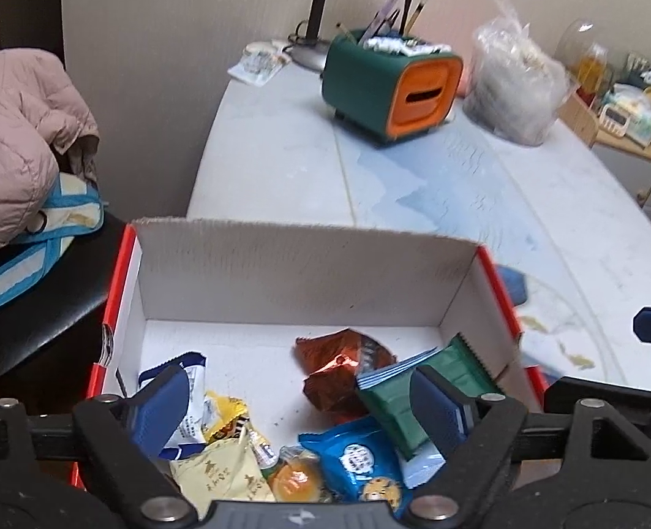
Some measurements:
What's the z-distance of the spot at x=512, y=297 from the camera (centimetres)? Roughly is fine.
48 cm
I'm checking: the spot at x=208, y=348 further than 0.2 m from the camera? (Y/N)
Y
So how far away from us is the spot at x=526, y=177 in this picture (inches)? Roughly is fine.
27 in
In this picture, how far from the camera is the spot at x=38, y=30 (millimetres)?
1854 mm
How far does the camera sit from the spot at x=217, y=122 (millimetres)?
642 mm
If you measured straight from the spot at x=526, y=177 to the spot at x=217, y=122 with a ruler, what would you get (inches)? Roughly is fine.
20 in
